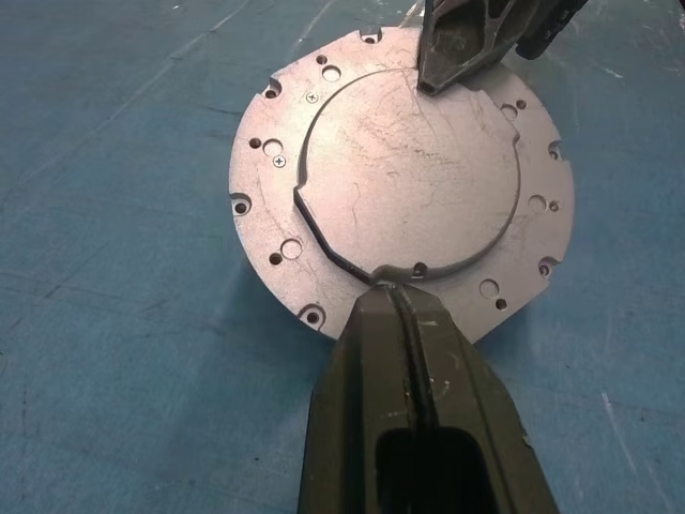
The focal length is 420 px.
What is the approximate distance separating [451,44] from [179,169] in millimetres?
122

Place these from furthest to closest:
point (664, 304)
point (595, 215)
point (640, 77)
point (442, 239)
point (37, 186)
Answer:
point (640, 77), point (37, 186), point (595, 215), point (664, 304), point (442, 239)

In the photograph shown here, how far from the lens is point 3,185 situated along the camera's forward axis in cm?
17.9

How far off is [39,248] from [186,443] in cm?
10.0

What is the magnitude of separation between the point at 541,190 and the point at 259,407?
0.325ft

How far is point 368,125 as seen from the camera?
114 millimetres

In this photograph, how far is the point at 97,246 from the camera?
15.6 cm

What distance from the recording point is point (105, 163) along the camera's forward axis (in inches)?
7.29

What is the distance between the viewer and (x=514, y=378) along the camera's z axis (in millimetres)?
120

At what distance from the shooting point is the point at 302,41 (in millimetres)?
249

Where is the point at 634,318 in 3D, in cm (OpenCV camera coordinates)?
(9.1, 1.8, 13.1)

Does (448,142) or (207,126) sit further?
(207,126)

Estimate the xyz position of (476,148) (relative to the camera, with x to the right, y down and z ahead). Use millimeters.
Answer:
(36, -31, 114)

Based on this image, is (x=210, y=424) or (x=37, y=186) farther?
(x=37, y=186)

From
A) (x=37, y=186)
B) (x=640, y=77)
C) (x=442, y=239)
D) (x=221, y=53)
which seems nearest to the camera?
(x=442, y=239)

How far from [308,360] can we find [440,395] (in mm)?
70

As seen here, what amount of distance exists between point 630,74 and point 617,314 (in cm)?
15.1

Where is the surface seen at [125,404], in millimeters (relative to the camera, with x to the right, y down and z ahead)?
(-63, 41, 120)

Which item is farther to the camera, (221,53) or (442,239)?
(221,53)

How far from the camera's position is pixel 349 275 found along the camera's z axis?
0.348ft

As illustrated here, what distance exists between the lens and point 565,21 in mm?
150

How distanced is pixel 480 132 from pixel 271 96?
0.061 metres

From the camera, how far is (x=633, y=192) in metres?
0.163
